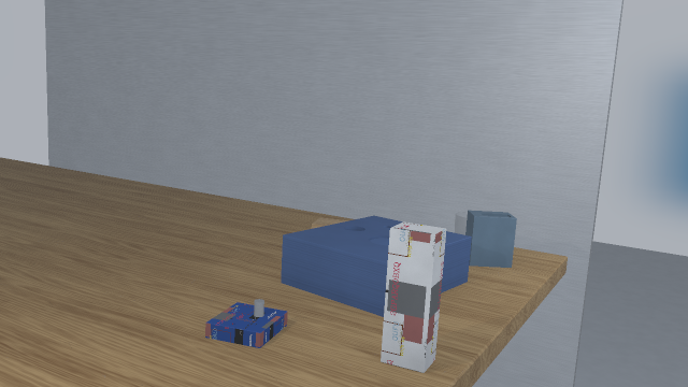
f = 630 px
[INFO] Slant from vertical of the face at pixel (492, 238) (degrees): 0
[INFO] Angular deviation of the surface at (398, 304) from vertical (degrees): 0
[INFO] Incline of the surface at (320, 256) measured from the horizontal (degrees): 90
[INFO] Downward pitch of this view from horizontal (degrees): 10
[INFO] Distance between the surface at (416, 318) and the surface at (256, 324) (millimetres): 162
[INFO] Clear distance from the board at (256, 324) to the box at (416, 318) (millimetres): 114
